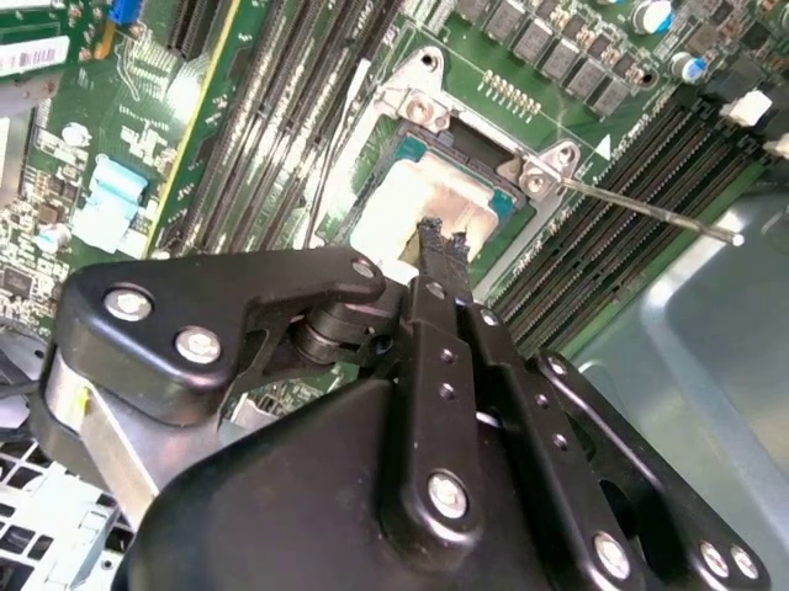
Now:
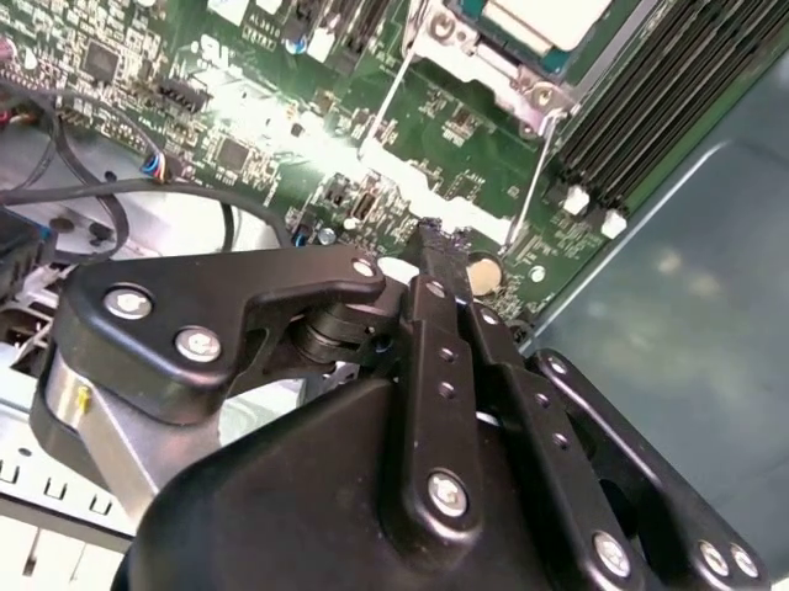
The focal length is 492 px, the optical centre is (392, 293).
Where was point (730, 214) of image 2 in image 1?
hidden
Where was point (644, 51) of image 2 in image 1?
[516, 285]
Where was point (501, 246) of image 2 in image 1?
hidden
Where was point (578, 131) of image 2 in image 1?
hidden
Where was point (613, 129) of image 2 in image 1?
hidden
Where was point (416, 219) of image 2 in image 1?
hidden
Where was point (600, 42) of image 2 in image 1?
[474, 278]
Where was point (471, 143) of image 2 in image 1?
hidden
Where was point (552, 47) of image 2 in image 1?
hidden
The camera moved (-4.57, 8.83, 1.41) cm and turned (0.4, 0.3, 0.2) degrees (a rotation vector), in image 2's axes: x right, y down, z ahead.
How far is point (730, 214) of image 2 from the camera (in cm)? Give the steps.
In image 1: hidden, so can't triangulate
Estimated depth ≈ 17.1 cm
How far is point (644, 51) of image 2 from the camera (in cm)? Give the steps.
In image 1: (516, 285)
Lens distortion: small
Without the rotation = (516, 285) rotated by (-0.4, -0.3, -0.2) degrees = (513, 288)
Parallax in y = 288 − 51 = 237 px
Pixels from centre = 288 − 293 = -5 px
Depth = (focal length × move down − pixels from centre × move ahead) ÷ parallax = (492 × 8.83 − (-5) × 1.41) ÷ 237 = (4344.36 − (-7.05)) ÷ 237 = 4351.41 ÷ 237 = 18.4 cm
